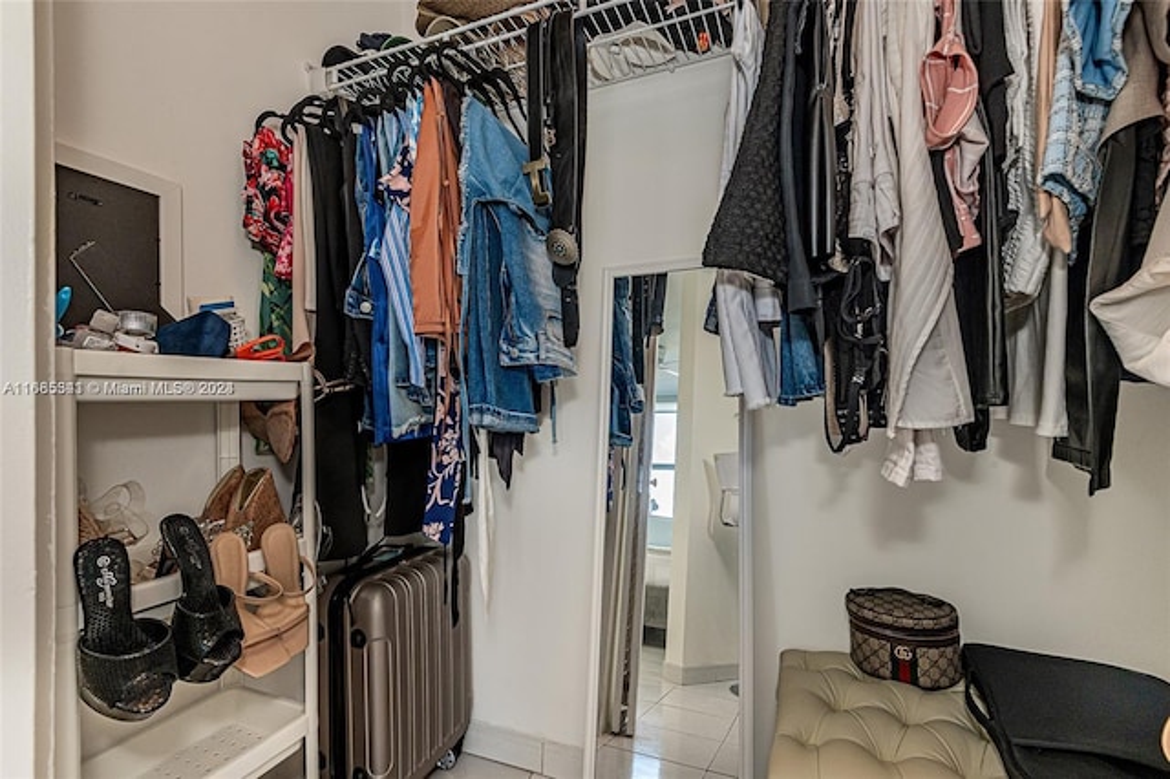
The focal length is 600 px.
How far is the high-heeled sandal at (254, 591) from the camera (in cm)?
114.1
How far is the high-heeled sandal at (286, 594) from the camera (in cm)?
122.9
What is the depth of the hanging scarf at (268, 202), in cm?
148.4
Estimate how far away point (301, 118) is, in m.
1.520
